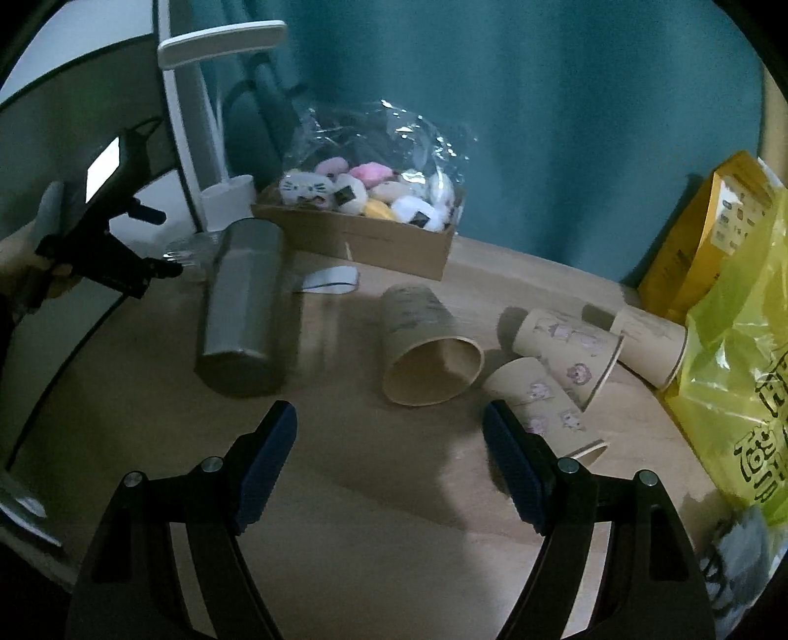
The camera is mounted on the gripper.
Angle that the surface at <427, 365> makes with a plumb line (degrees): 76°
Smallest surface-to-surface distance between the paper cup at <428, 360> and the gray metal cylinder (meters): 0.070 metres
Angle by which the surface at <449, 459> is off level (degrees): 0°
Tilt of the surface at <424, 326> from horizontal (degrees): 16°
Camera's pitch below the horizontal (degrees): 46°
